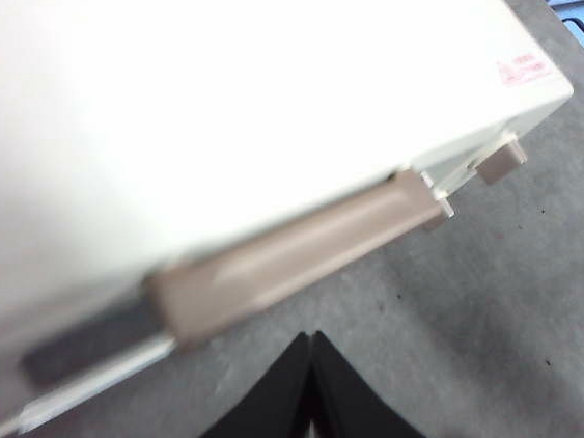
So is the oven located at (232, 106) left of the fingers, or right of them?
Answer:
left
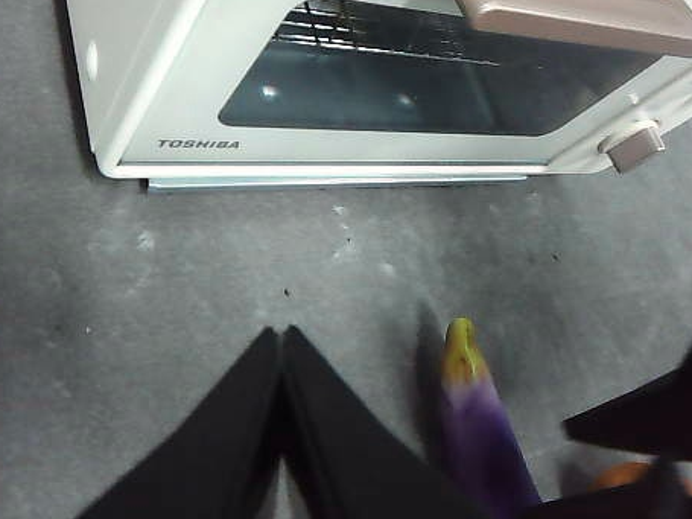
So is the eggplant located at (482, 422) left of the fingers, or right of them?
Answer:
right
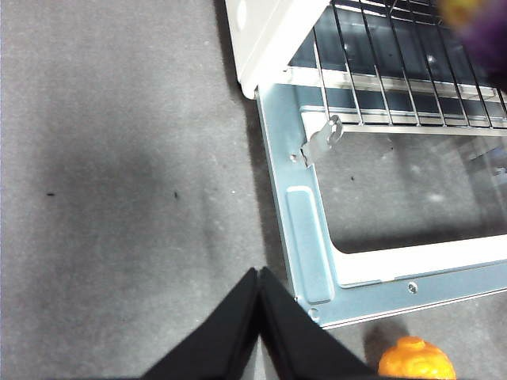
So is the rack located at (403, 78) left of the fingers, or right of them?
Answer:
right
